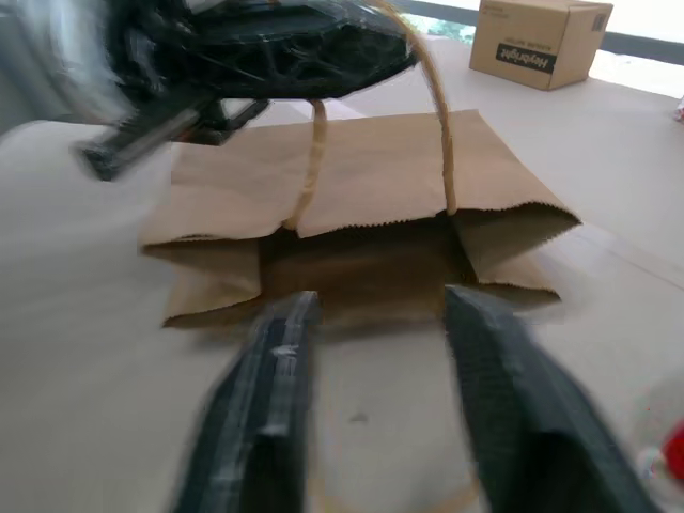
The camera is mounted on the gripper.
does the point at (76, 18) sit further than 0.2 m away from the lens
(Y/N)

N

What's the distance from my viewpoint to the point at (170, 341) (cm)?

20.3 cm

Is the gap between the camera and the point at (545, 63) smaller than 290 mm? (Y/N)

N

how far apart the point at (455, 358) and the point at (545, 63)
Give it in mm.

570 mm

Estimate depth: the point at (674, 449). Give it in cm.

15.4 cm

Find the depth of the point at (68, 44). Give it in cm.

13.5 cm

